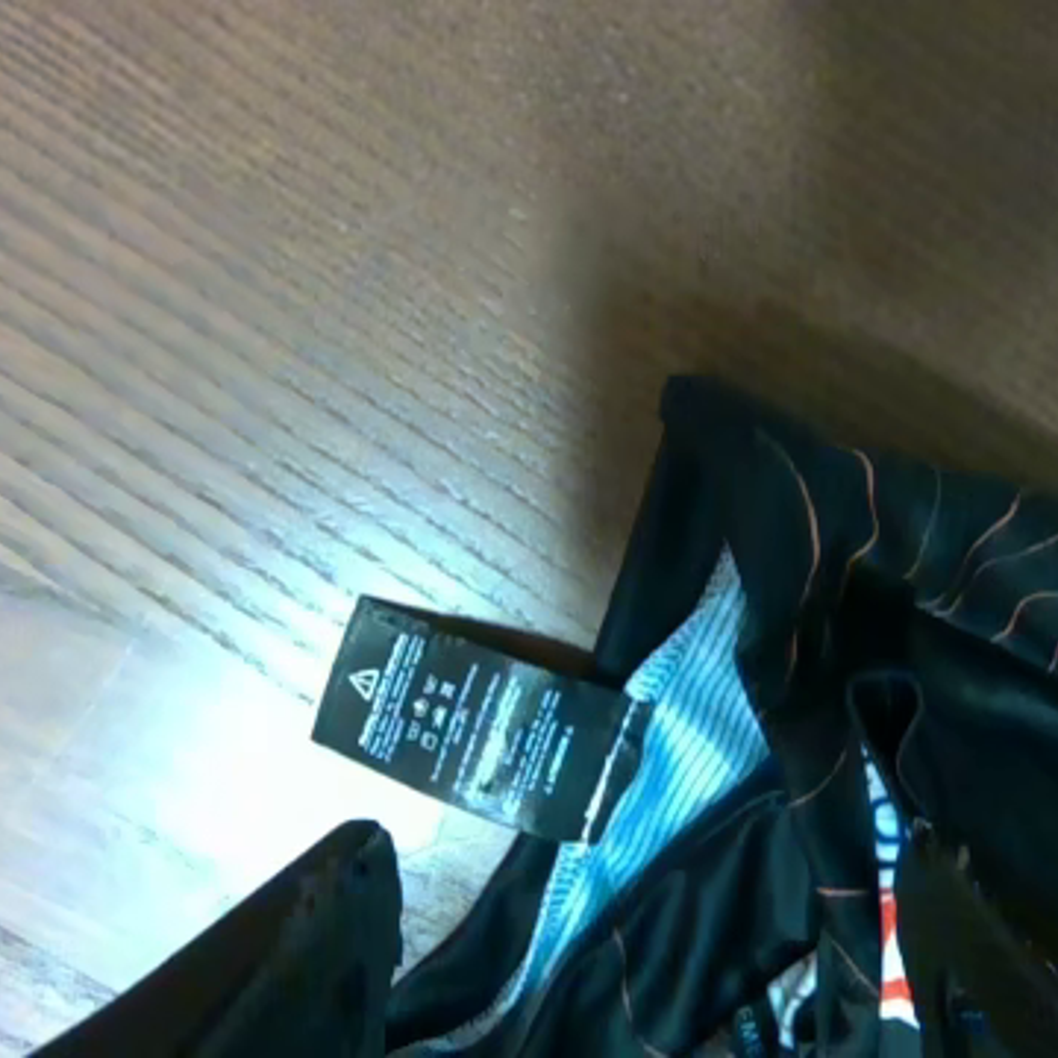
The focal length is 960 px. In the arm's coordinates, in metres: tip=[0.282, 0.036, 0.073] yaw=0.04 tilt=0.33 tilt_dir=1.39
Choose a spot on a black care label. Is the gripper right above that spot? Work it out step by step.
Black care label: at (474, 721)
Where the gripper would land: (612, 654)
Gap right in the picture ≈ -0.026 m
Gap up in the picture ≈ -0.013 m
Picture right, in the arm's axes = (cos(yaw), sin(yaw)) = (cos(0.04), sin(0.04)) = (0.999, 0.040)
Picture up, in the arm's axes = (-sin(yaw), cos(yaw)) = (-0.040, 0.999)
Move = gap right * picture right + gap up * picture up = -0.026 * (0.999, 0.040) + (-0.013) * (-0.040, 0.999) = (-0.025, -0.014) m
Goal = tip + move = (0.282, 0.036) + (-0.025, -0.014) = (0.257, 0.022) m
Distance to move = sqrt((-0.025)^2 + (-0.014)^2) = 0.029 m
Lined up (within 0.02 m)? 0.029 >= 0.02, so no
